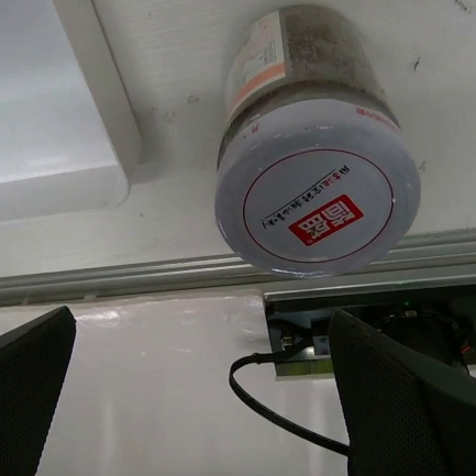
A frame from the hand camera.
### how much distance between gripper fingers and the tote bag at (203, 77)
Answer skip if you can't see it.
skip

